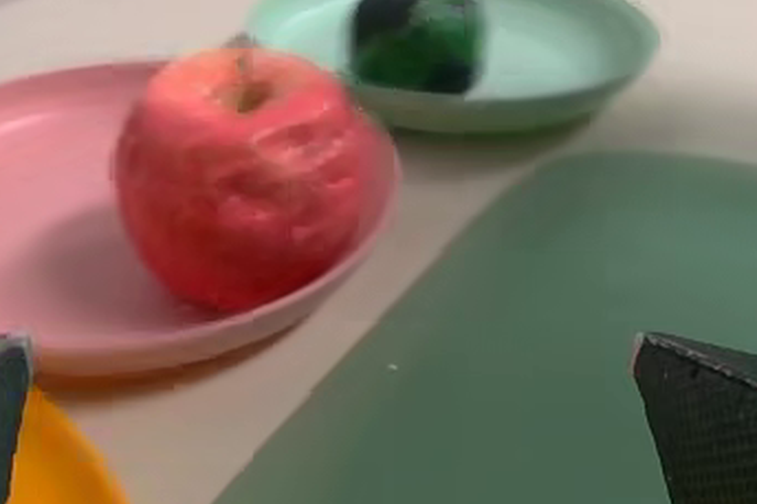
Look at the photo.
**The apple — depth, in centimetres?**
23.6 centimetres

**Any idea how wide the apple is, in centimetres?**
7.9 centimetres

